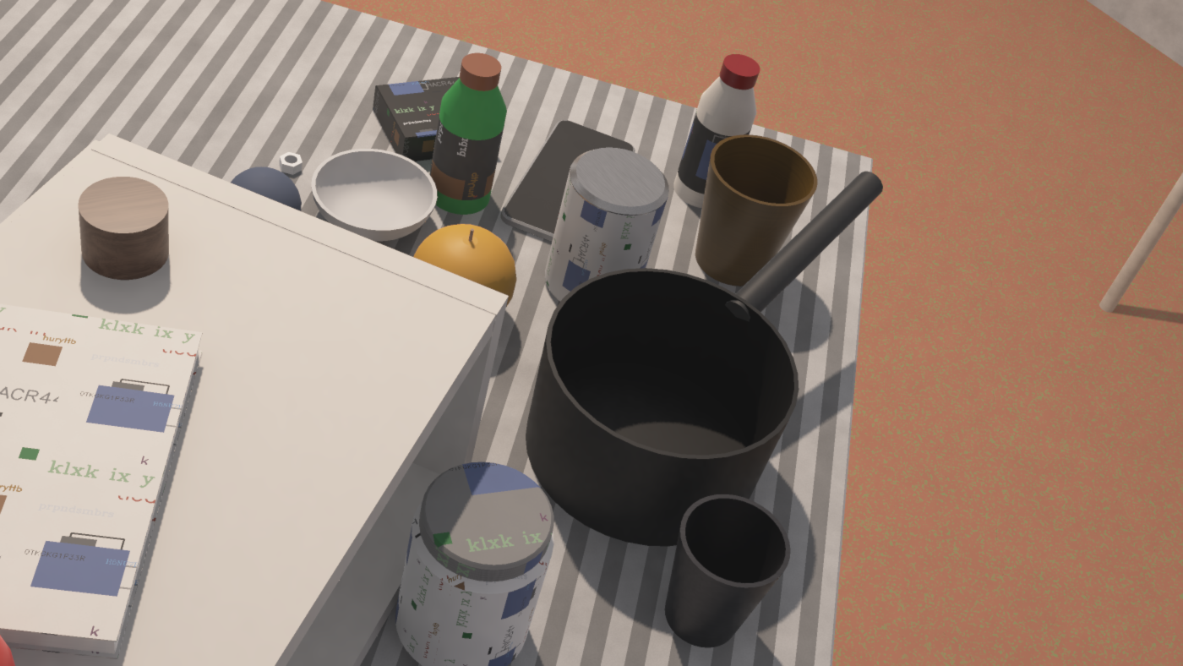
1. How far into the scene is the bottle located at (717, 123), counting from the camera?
1.137 metres
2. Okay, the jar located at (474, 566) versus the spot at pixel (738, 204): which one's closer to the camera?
the jar located at (474, 566)
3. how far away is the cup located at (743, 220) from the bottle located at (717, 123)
0.103 metres
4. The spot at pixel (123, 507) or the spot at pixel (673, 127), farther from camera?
the spot at pixel (673, 127)
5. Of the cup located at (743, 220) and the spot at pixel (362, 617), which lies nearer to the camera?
the spot at pixel (362, 617)
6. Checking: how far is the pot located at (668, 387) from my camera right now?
1.036 metres
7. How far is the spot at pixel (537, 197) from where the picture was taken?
1.151 metres
